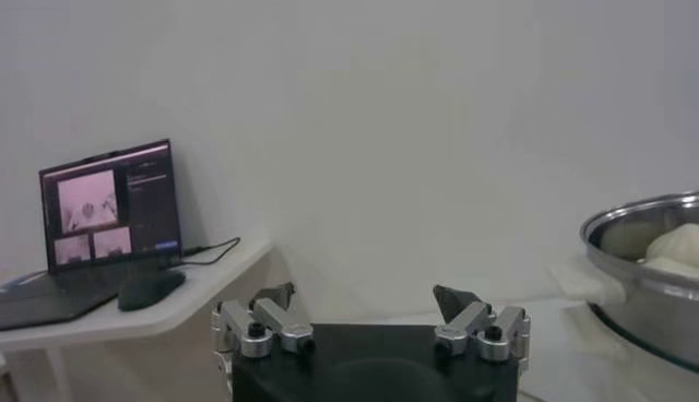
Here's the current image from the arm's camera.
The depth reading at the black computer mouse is 50.7 cm.
